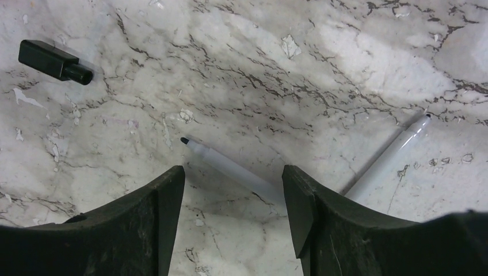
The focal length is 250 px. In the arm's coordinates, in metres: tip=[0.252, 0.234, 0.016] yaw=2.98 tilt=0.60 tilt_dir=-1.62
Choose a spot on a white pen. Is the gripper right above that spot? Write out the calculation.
White pen: at (225, 165)
Going straight down, the gripper lands at: (235, 168)
Gap right in the picture ≈ -0.005 m
Gap up in the picture ≈ 0.001 m
Picture right, in the arm's axes = (cos(yaw), sin(yaw)) = (cos(2.98), sin(2.98)) = (-0.987, 0.161)
Picture up, in the arm's axes = (-sin(yaw), cos(yaw)) = (-0.161, -0.987)
Move = gap right * picture right + gap up * picture up = -0.005 * (-0.987, 0.161) + 0.001 * (-0.161, -0.987) = (0.005, -0.002) m
Target = tip + move = (0.252, 0.234) + (0.005, -0.002) = (0.257, 0.232) m
Distance to move = sqrt(0.005^2 + (-0.002)^2) = 0.005 m
Lined up (within 0.02 m)? 0.005 < 0.02, so yes
